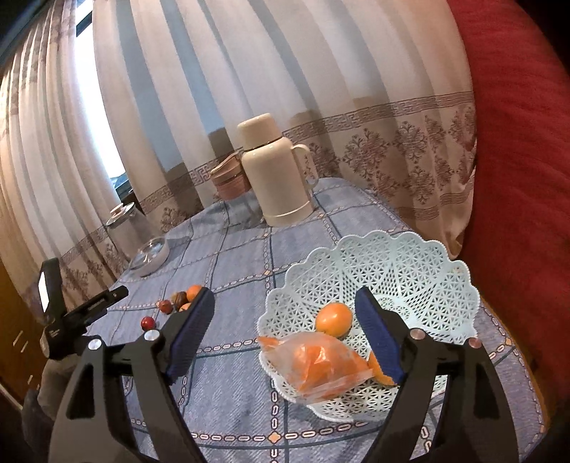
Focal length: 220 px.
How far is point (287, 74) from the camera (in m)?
0.559
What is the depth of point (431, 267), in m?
0.205
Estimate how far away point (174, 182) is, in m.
0.683
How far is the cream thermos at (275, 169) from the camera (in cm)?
47.3
